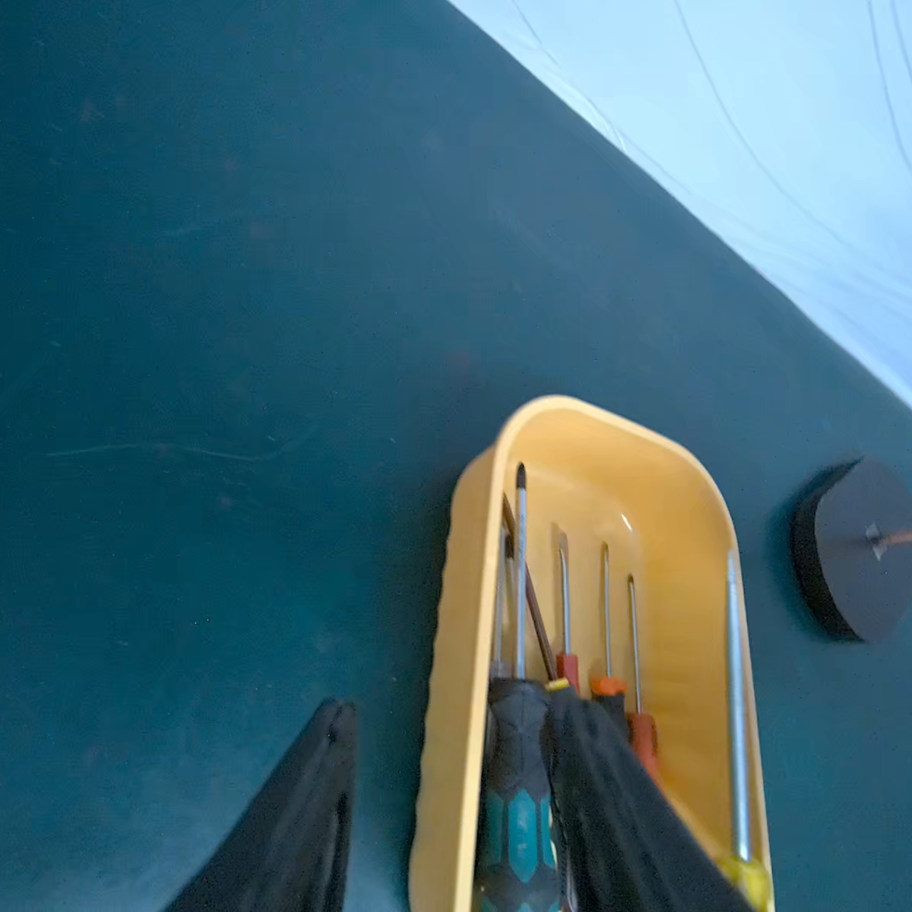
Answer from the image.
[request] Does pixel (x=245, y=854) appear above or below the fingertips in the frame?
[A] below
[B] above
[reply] A
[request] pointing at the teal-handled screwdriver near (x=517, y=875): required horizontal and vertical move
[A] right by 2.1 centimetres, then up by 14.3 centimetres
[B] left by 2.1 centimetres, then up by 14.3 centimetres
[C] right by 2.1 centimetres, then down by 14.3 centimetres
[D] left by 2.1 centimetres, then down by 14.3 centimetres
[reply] C
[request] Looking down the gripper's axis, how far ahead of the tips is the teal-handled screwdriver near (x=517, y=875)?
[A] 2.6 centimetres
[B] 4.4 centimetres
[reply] B
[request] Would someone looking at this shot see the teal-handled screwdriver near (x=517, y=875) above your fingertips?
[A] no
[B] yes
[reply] A
